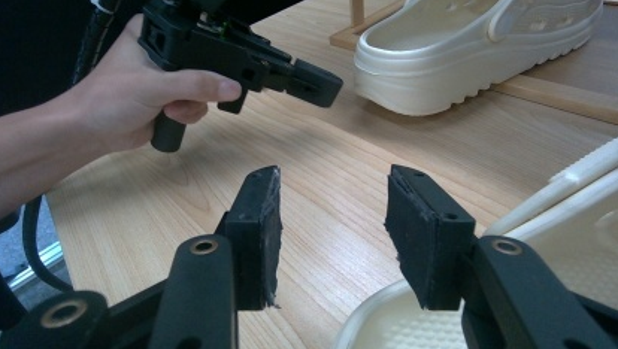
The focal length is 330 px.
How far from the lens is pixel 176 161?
0.30 metres

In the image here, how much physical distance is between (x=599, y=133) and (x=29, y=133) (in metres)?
0.40

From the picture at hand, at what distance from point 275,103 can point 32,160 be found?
207 mm

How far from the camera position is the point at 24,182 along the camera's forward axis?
0.24 meters

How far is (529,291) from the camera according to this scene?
56 millimetres

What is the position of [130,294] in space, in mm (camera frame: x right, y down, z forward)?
(-114, 77, 206)

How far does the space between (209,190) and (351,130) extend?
0.13 metres

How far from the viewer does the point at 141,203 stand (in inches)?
10.46

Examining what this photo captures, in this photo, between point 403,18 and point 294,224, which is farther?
point 403,18

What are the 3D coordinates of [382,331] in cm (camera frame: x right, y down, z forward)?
(2.8, 6.1, 12.5)

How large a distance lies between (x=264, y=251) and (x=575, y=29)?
1.162 feet

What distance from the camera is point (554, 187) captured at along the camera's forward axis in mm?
116

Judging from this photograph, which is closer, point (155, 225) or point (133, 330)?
point (133, 330)

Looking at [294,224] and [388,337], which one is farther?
[294,224]

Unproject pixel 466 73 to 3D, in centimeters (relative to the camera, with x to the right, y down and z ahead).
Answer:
(12.4, -7.9, 25.5)

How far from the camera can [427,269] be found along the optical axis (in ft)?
0.25

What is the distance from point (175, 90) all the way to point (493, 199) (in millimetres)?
217

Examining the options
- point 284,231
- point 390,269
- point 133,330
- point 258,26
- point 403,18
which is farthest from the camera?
point 258,26

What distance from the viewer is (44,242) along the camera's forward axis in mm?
1121

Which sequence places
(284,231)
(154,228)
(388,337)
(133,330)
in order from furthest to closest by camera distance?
1. (154,228)
2. (284,231)
3. (388,337)
4. (133,330)

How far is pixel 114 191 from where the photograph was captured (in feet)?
0.93

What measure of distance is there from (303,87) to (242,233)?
0.19 m

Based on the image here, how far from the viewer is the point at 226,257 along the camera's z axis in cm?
6.5
